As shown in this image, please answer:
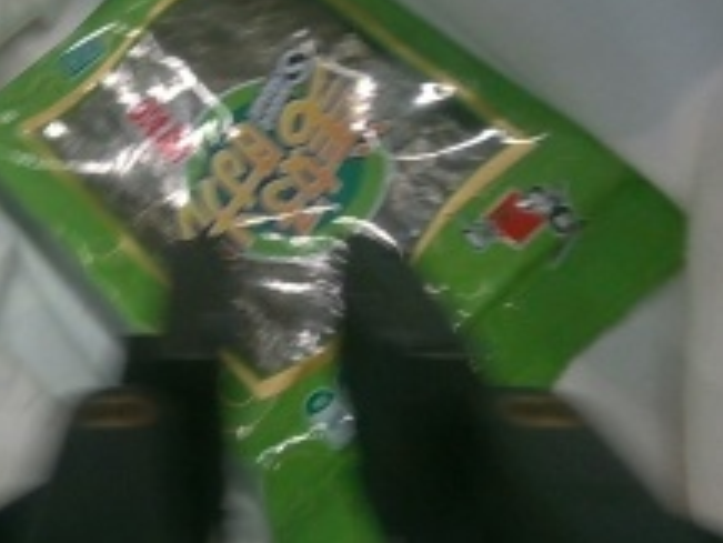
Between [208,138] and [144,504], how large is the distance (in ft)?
0.429

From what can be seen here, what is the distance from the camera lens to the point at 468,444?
77 millimetres

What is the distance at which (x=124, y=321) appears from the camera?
0.541 ft

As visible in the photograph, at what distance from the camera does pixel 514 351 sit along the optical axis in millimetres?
168

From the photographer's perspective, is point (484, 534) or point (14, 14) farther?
point (14, 14)

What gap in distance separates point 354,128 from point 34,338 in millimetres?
95

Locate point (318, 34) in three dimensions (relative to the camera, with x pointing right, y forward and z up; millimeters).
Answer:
(-11, 187, 61)

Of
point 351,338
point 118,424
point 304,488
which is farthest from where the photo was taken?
point 304,488

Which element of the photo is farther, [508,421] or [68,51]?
[68,51]

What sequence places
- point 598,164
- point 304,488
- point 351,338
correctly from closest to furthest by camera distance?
point 351,338
point 304,488
point 598,164

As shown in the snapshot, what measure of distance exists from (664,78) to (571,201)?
3.3cm

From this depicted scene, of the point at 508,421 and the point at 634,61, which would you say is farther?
the point at 634,61

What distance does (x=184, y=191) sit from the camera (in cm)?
17.1

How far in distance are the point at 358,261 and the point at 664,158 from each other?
95mm

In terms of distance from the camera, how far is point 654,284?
182mm

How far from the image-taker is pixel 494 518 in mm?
70

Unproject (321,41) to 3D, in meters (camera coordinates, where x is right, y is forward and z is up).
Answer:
(-0.011, 0.186, 0.059)

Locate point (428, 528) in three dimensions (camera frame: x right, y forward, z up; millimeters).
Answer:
(7, 83, -28)

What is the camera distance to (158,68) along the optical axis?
18.0cm

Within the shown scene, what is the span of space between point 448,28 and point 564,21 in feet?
0.094

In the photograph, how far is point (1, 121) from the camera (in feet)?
0.557

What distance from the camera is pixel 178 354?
80 mm

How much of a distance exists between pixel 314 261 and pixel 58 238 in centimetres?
6.1
